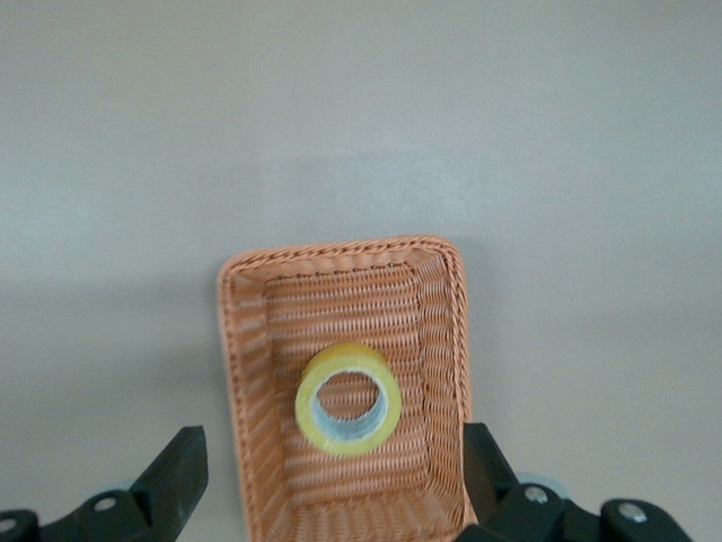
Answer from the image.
**Question:** Fingers open to 0.27 m. Is the tape too wide for them?
**Answer:** no

**Question:** The tape won't move. To reach it, does the basket at (387, 294) go up or down in the image?
**Answer:** down

